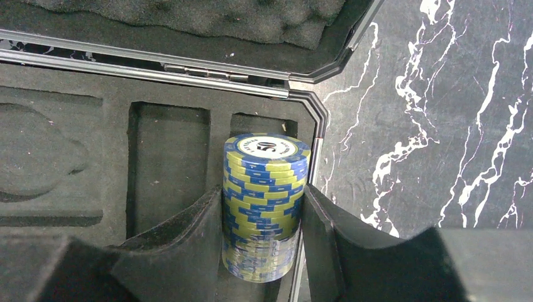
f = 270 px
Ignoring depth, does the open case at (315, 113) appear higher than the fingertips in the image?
Yes.
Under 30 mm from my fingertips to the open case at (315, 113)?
No
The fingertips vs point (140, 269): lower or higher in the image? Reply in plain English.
The fingertips are higher in the image.
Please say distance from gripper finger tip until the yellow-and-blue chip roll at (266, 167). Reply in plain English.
Around 38 mm, I'd say.
